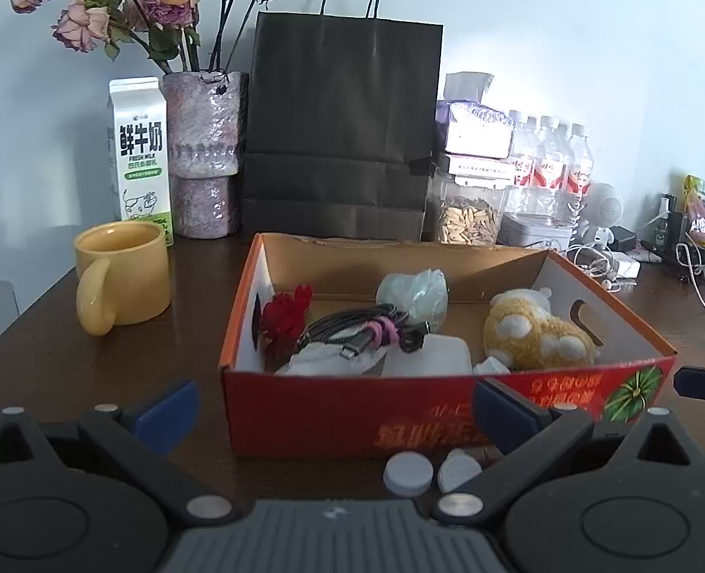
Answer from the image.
| farther object (the black paper bag at pixel (342, 122) | the white case at pixel (428, 358)) | black paper bag |
| farther object (the open red-and-orange cardboard box at pixel (316, 416) | the yellow mug at pixel (123, 272)) | yellow mug |
| farther object (the pale green bag at pixel (414, 292) | the milk carton at pixel (141, 151)) | milk carton |
| farther object (the seed jar at pixel (468, 214) | the yellow plush toy at pixel (535, 335)) | seed jar |
| farther object (the spot at (134, 306) | the spot at (360, 255)) | spot at (360, 255) |
| farther object (the red flower at pixel (286, 316) | the spot at (602, 136)) | spot at (602, 136) |
